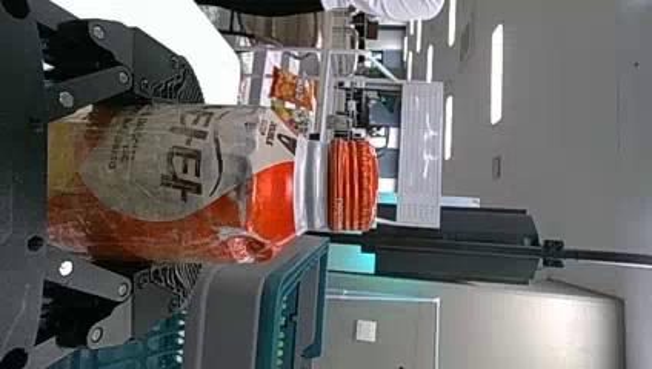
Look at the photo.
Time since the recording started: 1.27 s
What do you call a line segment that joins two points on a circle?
A chord
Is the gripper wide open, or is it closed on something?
Closed on a bottle
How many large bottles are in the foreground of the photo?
One
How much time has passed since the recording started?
1.27 seconds have passed since the recording started.
What is the depth value of the spot at pixel (411, 309)?
Approx. 2.16 metres.
Camera distance of the upright orange-red bottle at pixel (231, 191)?
Approx. 0.12 metres.
how far away is the spot at pixel (308, 106) from the camera in this shot
Approx. 1.64 metres.
What's the depth of the spot at pixel (557, 114) in this frame?
Approx. 2.89 metres.
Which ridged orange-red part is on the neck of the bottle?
Cap
